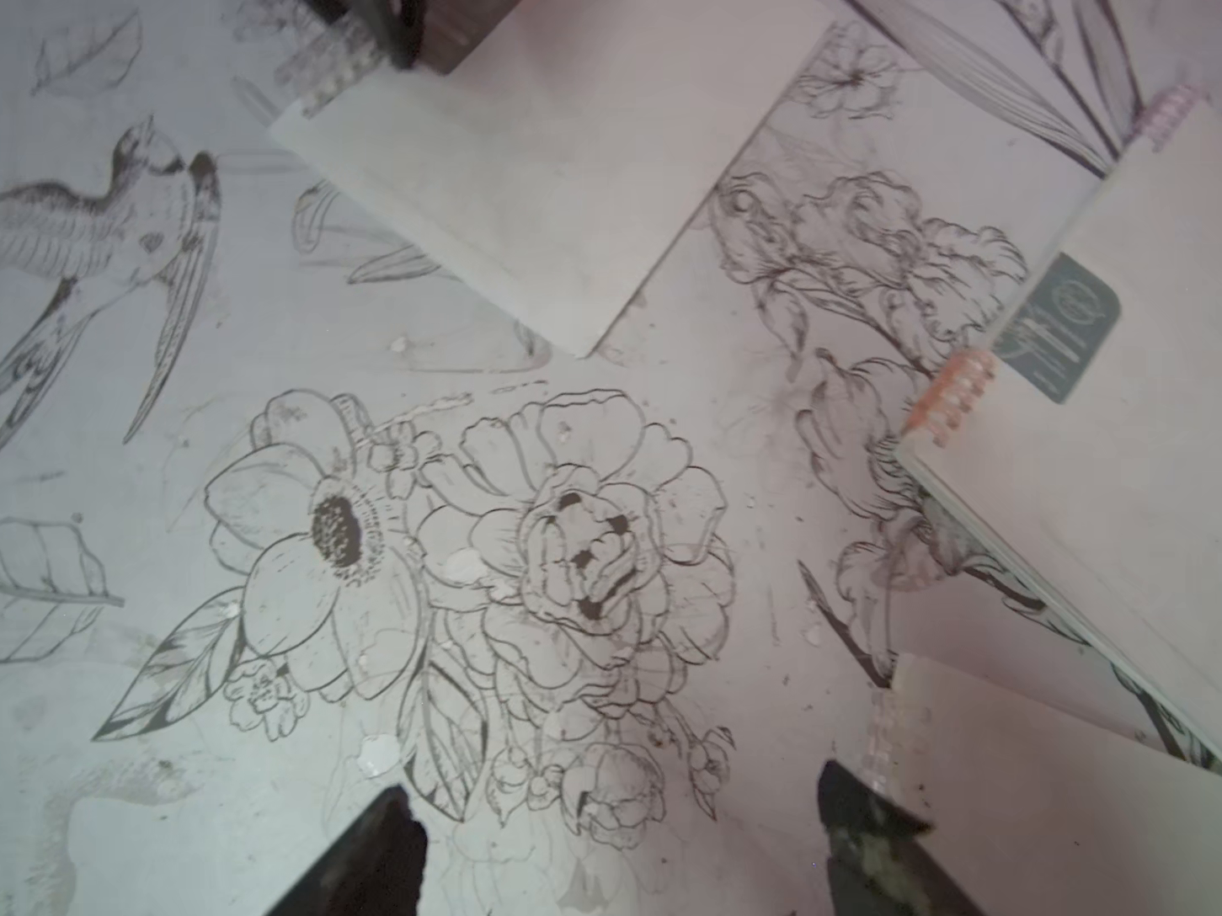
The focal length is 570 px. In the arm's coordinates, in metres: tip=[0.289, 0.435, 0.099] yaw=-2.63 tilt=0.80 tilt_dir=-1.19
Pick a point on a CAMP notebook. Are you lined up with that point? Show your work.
CAMP notebook: at (1188, 460)
Going straight down, the gripper lands at: (587, 766)
Offset right in the image ≈ 0.238 m
Offset up in the image ≈ 0.105 m
Image right, in the arm's axes = (cos(yaw), sin(yaw)) = (cos(-2.63), sin(-2.63)) = (-0.872, -0.490)
Image up, in the arm's axes = (-sin(yaw), cos(yaw)) = (0.490, -0.872)
Move = offset right × image right + offset up × image up = 0.238 × (-0.872, -0.490) + 0.105 × (0.490, -0.872) = (-0.156, -0.208) m
Goal = tip + move = (0.289, 0.435) + (-0.156, -0.208) = (0.133, 0.227) m
Distance to move = √((-0.156)² + (-0.208)²) = 0.260 m
Lined up (within 0.02 m)? 0.260 ≥ 0.02, so no
